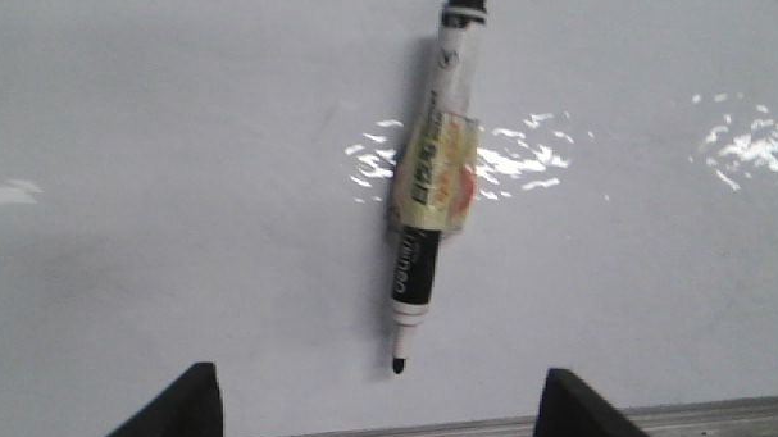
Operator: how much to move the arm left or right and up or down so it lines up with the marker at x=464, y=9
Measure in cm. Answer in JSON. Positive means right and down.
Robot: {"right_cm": 2.8, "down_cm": -6.7}
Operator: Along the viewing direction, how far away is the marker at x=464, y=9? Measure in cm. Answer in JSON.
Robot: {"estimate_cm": 20.3}
